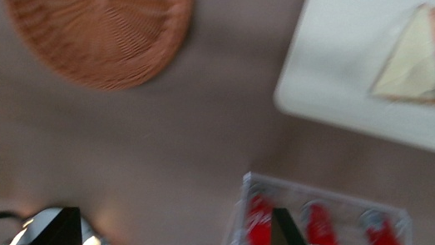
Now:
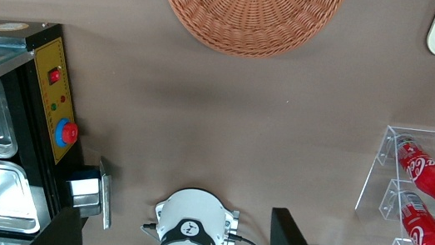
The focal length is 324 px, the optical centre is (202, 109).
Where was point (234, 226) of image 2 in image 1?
out of view
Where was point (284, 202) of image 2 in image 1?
[152, 235]
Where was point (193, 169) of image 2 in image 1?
[60, 190]
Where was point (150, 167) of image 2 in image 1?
[18, 182]
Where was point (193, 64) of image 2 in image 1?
[54, 85]
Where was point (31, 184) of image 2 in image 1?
out of view
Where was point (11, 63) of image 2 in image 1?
out of view
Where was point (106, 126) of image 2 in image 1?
out of view
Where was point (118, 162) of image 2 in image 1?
out of view
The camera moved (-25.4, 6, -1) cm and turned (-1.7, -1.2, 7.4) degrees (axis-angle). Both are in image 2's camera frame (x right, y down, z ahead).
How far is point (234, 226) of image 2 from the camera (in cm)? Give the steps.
In image 1: out of view, so can't triangulate
Estimated depth ≈ 78.4 cm
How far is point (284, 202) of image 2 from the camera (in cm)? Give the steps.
In image 1: (152, 235)
Lens distortion: small
With the camera's turn undone = (152, 235) rotated by (1.7, 1.2, -7.4) degrees = (175, 229)
Disparity in x = 175 - 284 = -109 px
Pixels from centre = 175 - 202 = -27 px
Depth = (focal length × move right - pixels from centre × move ahead) / disparity = (324 × (-25.4) - (-27) × (-1)) / (-109) = (-8229.6 - 27) / (-109) = -8256.6 / (-109) = 75.7 cm
